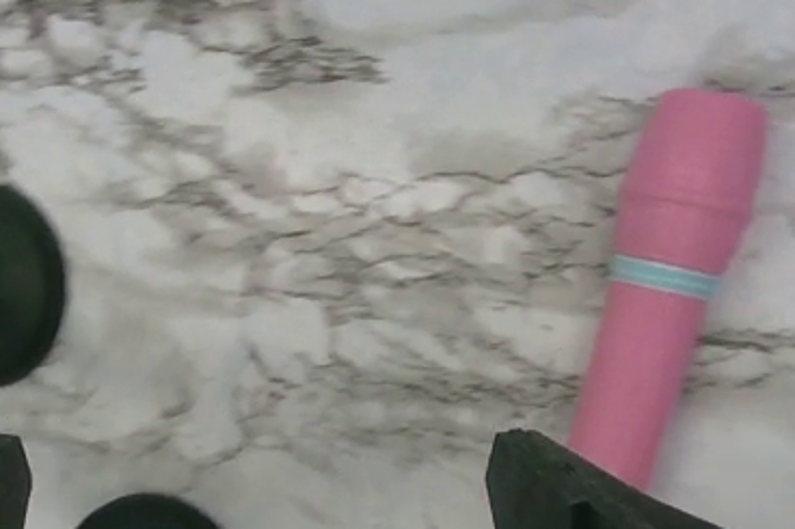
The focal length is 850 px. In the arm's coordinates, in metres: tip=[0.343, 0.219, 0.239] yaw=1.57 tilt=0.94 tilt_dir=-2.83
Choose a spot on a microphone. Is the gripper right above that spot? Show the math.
Microphone: pixel (690, 182)
Spot straight below the gripper: (487, 386)
Error right in the picture ≈ 0.077 m
Error up in the picture ≈ 0.072 m
Picture right, in the arm's axes = (cos(yaw), sin(yaw)) = (cos(1.57), sin(1.57)) = (0.001, 1.000)
Picture up, in the arm's axes = (-sin(yaw), cos(yaw)) = (-1.000, 0.001)
Move = error right × picture right + error up × picture up = 0.077 × (0.001, 1.000) + 0.072 × (-1.000, 0.001) = (-0.072, 0.077) m
New position = tip + move = (0.343, 0.219) + (-0.072, 0.077) = (0.271, 0.296) m
Distance to move = √((-0.072)² + 0.077²) = 0.105 m
Lined up (within 0.02 m)? 0.105 ≥ 0.02, so no
